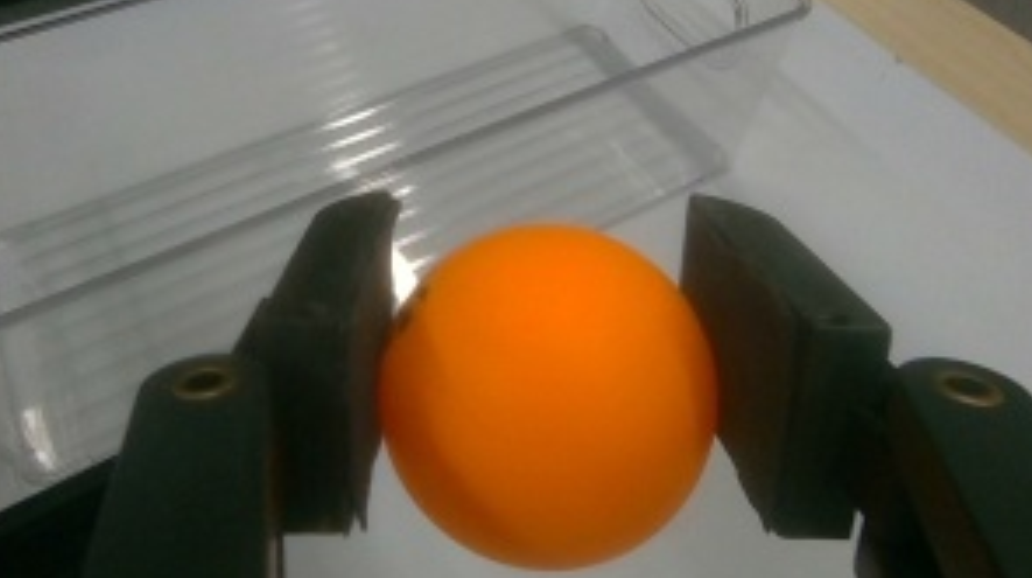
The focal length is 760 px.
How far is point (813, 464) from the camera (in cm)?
7.1
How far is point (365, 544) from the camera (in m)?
0.20
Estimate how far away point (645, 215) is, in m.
0.27
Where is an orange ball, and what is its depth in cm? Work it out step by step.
Location: (547, 366)
Opposite edges: (430, 278), (667, 516)
Apparent size = √((667 - 430)² + (516 - 278)²) = 336 px
True size ≈ 3.6 cm
Depth = focal length × true size / apparent size = 760 × 3.6 / 336 = 8.1 cm
